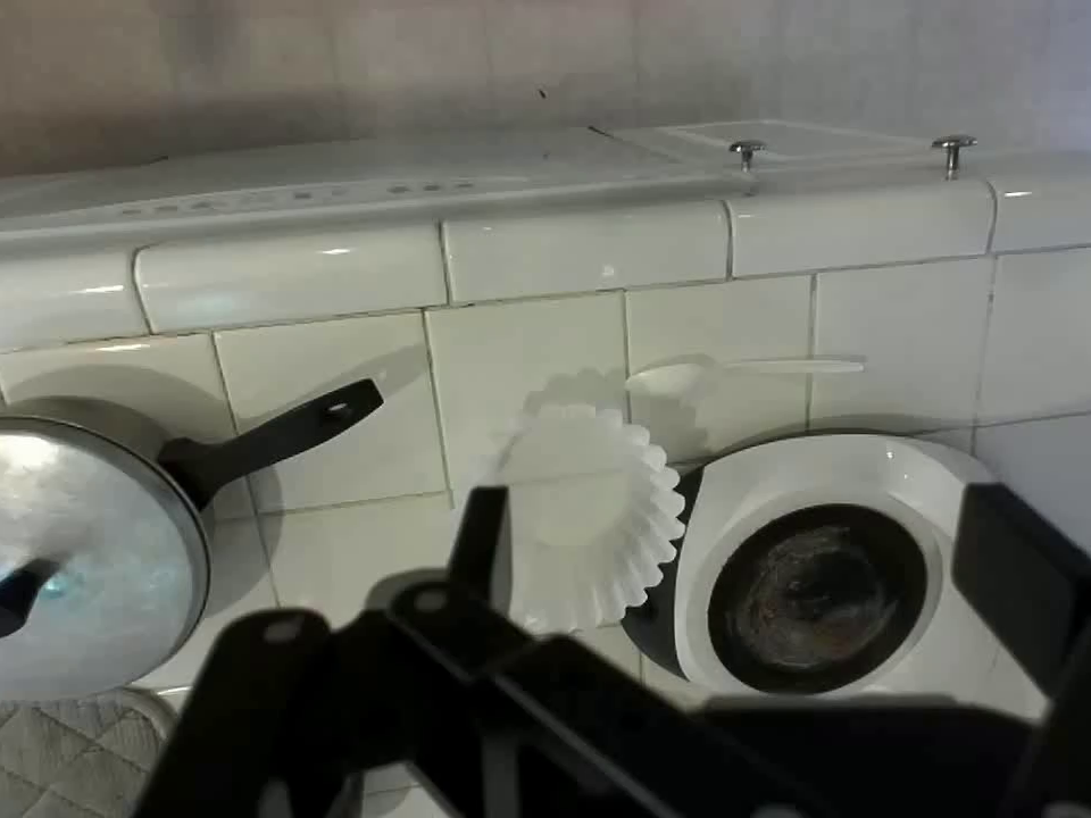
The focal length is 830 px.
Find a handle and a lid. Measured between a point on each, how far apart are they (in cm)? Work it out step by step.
Handle: pixel (206, 464), depth ≈ 41.4 cm
Lid: pixel (3, 495), depth ≈ 39.5 cm
Offset in the image plane ≈ 8.8 cm
Depth offset = 41.4 − 39.5 = 1.9 cm
Total distance = √(offset in the image plane² + depth offset²) = √(8.8² + 1.9²) = 9.0 cm
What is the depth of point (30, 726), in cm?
49.0
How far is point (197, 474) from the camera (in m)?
0.41
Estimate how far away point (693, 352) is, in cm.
48.3
